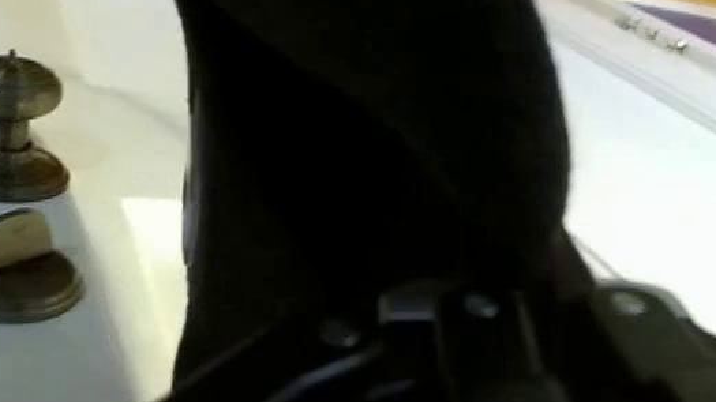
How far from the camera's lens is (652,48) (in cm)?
127.6

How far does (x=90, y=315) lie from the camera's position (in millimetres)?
430

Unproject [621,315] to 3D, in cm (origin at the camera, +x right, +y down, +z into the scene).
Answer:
(3.3, 1.4, 12.9)

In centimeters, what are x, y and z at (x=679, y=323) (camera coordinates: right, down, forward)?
(4.0, 1.5, 12.9)

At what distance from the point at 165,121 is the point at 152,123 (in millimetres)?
13

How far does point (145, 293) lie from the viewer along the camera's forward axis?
1.508 feet

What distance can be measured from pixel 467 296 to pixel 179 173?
47.8 centimetres

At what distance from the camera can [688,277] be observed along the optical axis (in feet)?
2.06

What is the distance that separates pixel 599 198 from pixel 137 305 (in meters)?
0.39

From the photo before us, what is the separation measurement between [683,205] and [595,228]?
13.1cm

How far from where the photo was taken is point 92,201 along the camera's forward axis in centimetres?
53.3

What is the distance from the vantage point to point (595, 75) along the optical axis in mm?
1122

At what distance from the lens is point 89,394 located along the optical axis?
0.38 metres

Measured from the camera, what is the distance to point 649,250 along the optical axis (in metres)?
0.66

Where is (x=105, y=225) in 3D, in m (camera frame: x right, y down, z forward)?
(-0.130, 0.012, 0.511)

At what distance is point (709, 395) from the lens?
104mm

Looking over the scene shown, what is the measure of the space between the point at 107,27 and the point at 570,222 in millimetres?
419
